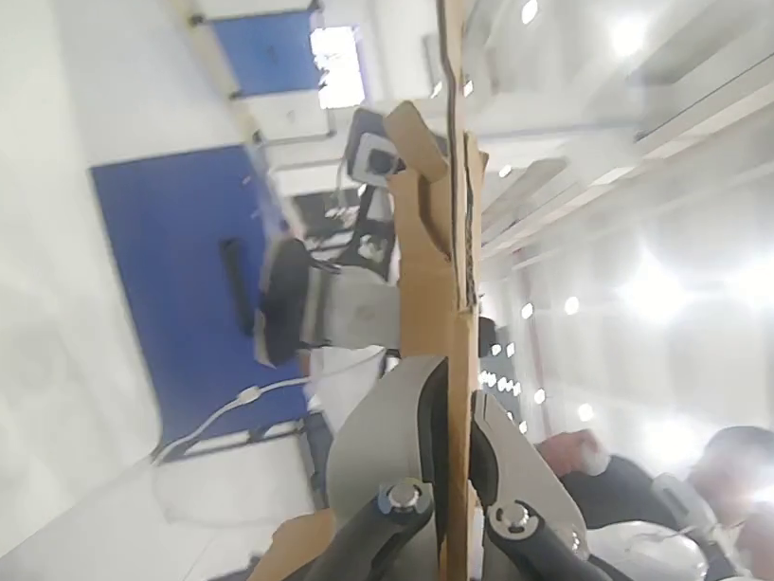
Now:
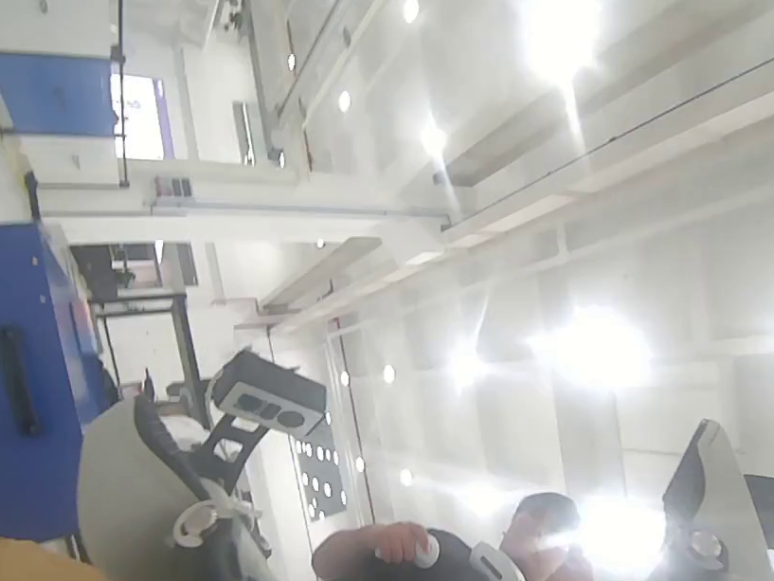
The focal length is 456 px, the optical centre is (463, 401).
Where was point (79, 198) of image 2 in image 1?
[296, 151]
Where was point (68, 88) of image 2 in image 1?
[278, 46]
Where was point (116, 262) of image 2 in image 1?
[329, 210]
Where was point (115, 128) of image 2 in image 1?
[319, 80]
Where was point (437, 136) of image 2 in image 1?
[631, 30]
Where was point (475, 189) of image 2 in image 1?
[677, 86]
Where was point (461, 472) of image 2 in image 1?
[645, 411]
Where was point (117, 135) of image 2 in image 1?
[322, 86]
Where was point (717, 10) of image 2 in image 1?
out of view
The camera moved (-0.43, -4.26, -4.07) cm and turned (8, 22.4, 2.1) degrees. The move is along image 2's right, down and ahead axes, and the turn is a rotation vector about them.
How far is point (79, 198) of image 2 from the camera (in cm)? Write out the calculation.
Same point in image 1: (296, 151)
Lens distortion: too large to triangulate
Depth by eye ≈ 489.9 cm
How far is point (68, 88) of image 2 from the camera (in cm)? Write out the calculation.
Same point in image 1: (278, 46)
Lens distortion: too large to triangulate
Depth by eye ≈ 352.6 cm
